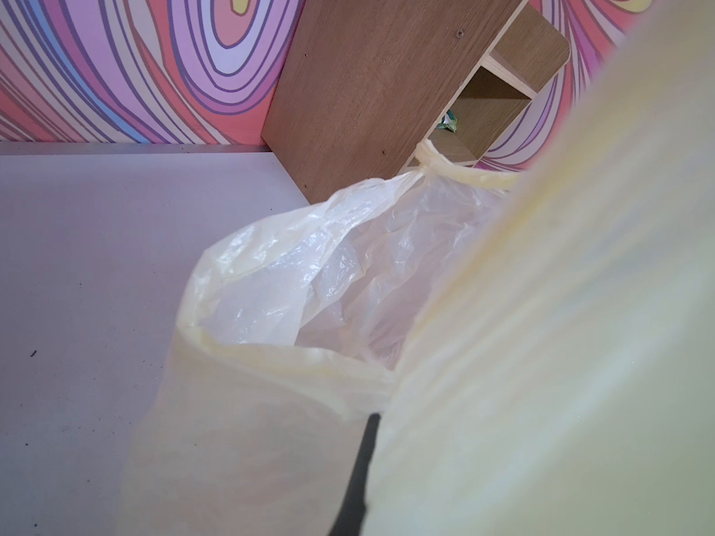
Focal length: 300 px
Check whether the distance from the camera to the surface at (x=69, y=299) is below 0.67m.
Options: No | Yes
Yes

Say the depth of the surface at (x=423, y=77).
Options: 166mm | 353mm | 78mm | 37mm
353mm

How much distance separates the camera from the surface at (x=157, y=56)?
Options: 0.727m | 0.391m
0.391m

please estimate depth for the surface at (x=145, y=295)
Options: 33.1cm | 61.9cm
33.1cm

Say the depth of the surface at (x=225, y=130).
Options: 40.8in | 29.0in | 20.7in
20.7in

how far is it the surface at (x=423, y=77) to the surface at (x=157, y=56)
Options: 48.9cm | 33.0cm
33.0cm

